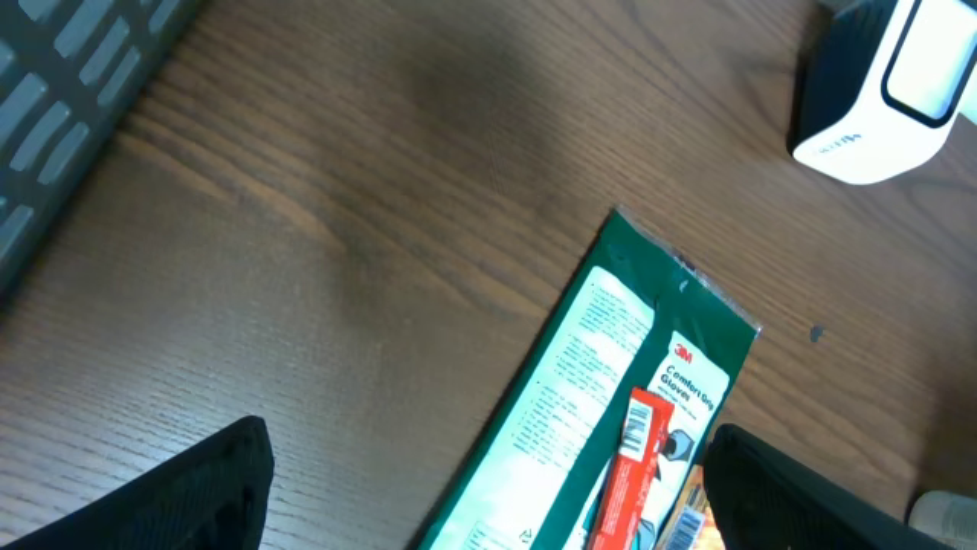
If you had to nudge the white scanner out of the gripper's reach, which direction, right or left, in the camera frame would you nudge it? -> Right.
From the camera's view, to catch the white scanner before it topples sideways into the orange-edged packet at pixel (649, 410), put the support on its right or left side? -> Left.
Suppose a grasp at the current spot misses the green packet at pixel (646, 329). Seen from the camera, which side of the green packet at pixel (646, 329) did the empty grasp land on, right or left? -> Left.
